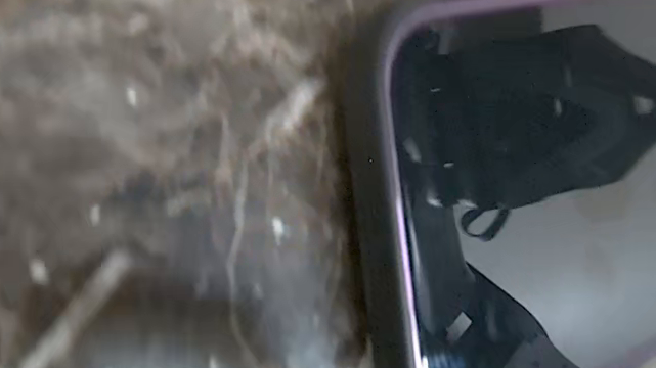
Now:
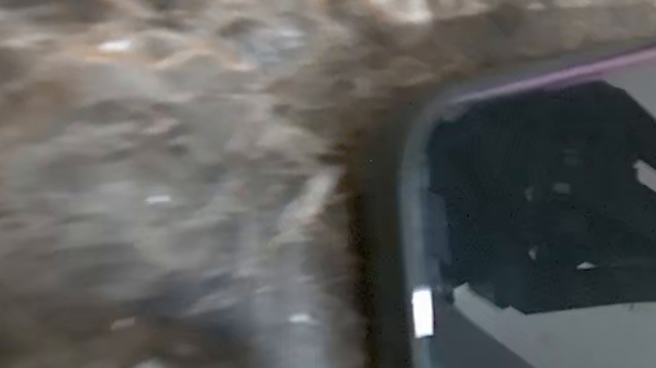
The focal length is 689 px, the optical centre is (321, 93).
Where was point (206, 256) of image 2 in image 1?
[182, 155]
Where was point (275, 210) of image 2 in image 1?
[255, 117]
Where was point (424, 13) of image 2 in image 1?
out of view
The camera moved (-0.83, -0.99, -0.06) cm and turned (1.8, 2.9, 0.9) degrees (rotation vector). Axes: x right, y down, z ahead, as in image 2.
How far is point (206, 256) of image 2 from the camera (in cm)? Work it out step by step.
Match in image 1: (182, 155)
Lens distortion: small, but non-square pixels can throw off triangulation
Depth by eye ≈ 9.9 cm
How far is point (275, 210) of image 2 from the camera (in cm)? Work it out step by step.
Match in image 1: (255, 117)
Lens distortion: small, but non-square pixels can throw off triangulation
Depth by eye ≈ 10.7 cm
